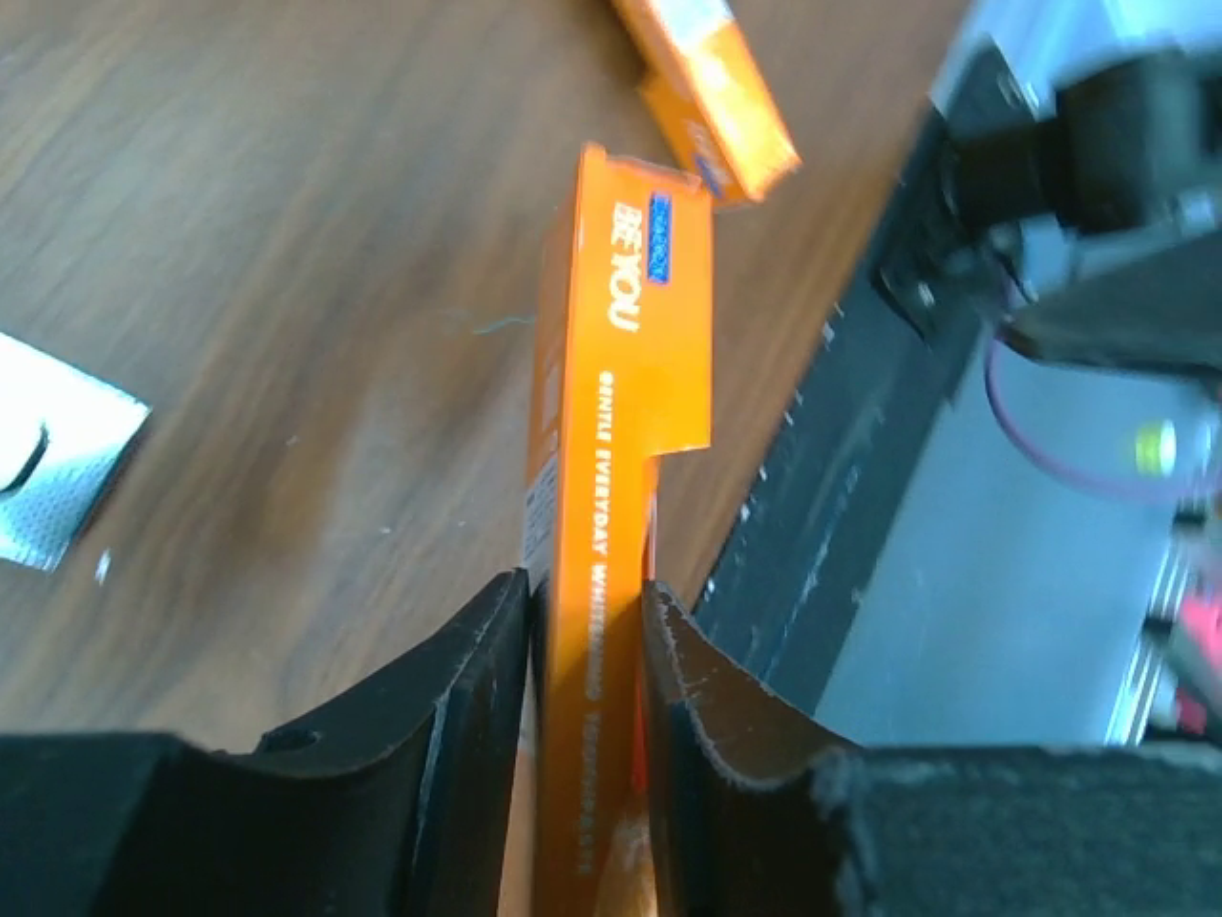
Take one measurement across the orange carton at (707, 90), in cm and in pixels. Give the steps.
Real size ≈ 4.8 cm
Edge pixels: (654, 116), (756, 68)
Apparent size = √((756 - 654)² + (116 - 68)²) = 113 px
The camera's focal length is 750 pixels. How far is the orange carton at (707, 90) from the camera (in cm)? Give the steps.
Distance = focal length × real size / apparent size = 750 × 4.8 / 113 = 31.9 cm
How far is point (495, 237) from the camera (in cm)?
29.8
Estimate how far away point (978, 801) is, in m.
0.032
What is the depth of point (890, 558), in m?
0.458
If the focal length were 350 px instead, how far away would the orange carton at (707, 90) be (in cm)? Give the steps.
Distance = focal length × real size / apparent size = 350 × 4.8 / 113 = 14.9 cm
